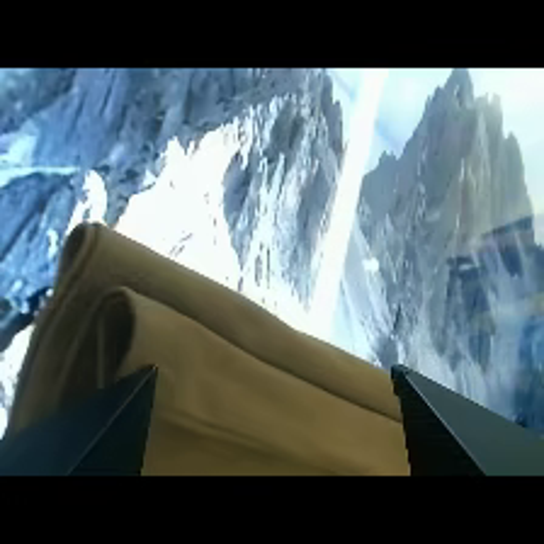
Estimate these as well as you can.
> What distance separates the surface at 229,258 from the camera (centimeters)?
26.1 centimeters
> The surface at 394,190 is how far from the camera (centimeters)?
35.0 centimeters
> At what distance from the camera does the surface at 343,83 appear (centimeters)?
32.9 centimeters
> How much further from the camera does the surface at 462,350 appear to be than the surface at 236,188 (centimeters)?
11.2 centimeters
